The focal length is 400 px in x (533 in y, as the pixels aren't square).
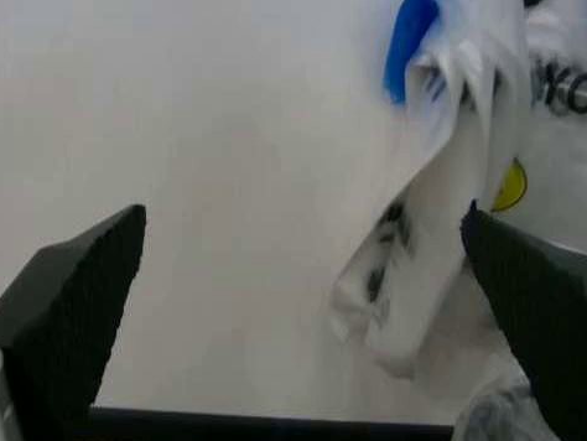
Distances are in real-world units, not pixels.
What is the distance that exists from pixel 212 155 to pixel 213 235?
0.076m

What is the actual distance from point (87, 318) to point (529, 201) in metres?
0.477

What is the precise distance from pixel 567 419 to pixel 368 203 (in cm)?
40.8

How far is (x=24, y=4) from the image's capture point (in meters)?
0.386

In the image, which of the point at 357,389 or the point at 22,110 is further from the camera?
the point at 357,389

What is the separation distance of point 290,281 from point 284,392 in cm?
13.5

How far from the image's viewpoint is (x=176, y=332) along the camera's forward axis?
1.714ft

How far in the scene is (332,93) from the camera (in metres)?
0.447

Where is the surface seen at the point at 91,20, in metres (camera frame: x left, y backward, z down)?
(0.205, -0.397, -0.152)

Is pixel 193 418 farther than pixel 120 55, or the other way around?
pixel 193 418

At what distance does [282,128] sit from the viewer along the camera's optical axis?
0.453m

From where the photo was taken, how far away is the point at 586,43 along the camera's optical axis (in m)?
0.407

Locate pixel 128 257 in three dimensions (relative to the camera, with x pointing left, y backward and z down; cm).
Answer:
(4.8, -11.4, 0.8)

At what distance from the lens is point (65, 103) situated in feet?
1.374

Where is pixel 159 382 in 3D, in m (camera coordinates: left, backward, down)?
(0.184, -0.544, 0.167)

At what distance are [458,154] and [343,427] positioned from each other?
36.7 cm

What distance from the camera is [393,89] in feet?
1.443

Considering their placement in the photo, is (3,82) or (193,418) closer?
(3,82)

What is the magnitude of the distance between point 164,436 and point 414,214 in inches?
16.35

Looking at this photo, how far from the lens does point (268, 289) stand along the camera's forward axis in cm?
51.6

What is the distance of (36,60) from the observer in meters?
0.402
